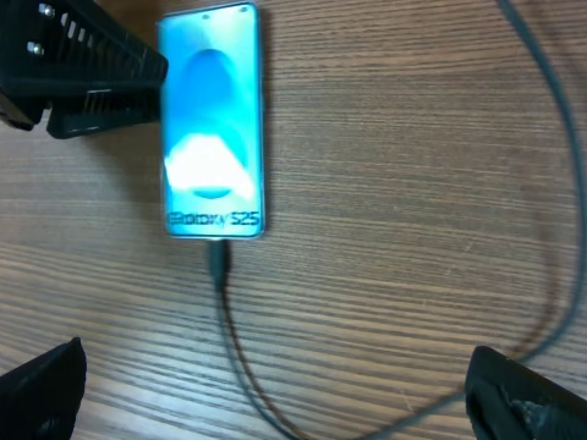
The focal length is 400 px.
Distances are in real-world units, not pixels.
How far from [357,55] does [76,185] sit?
8.96 inches

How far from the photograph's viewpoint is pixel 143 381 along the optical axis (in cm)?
29.2

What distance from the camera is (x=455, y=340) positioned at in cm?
22.6

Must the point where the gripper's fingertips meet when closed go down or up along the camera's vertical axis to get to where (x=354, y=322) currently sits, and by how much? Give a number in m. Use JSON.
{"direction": "down", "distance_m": 0.027}

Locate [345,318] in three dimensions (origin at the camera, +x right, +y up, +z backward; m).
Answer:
(0.032, -0.060, -0.244)

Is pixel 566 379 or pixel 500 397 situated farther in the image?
pixel 566 379

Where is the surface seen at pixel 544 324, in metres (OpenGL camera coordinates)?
(0.132, -0.055, -0.212)

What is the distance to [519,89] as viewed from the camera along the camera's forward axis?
209 millimetres

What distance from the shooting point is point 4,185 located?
32.3 centimetres

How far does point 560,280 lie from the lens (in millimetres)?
209

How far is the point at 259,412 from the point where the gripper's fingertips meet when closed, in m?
0.196

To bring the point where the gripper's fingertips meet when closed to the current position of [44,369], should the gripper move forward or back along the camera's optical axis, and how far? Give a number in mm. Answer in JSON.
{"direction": "back", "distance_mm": 18}

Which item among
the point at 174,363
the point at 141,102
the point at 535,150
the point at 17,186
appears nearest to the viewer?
the point at 535,150

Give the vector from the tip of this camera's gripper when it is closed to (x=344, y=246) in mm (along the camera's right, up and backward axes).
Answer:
(35, 19, -146)

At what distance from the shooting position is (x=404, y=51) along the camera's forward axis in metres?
0.224

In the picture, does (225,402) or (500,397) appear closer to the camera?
(500,397)

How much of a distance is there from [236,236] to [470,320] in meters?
0.145

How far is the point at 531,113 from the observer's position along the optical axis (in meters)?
0.208

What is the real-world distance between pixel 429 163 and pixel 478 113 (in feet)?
0.117

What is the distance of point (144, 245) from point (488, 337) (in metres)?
0.229

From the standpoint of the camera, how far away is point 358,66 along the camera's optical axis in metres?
0.232

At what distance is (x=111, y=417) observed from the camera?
30.4 centimetres

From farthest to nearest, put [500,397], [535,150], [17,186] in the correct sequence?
1. [17,186]
2. [535,150]
3. [500,397]

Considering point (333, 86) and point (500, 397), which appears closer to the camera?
point (500, 397)

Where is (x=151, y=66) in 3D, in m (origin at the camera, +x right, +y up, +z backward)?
(-0.078, 0.084, -0.212)

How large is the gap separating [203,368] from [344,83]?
0.211m
